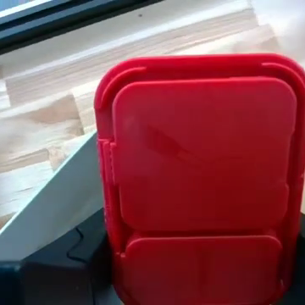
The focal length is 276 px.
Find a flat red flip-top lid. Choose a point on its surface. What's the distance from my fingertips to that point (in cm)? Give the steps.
Where the fingertips would meet: pixel (188, 203), depth ≈ 11.0 cm
Flat red flip-top lid: pixel (203, 177), depth ≈ 6.4 cm
Ahead = object depth − fingertip depth = 6.4 − 11.0 = -4.6 cm
Right of the fingertips ≈ -0.1 cm
Down from the fingertips ≈ -1.4 cm
Straight-line distance = √(ahead² + right² + down²) = √((-4.6)² + (-0.1)² + (-1.4)²) = 4.8 cm
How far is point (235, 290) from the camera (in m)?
0.07
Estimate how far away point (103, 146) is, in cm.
6.5
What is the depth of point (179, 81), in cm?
6.0
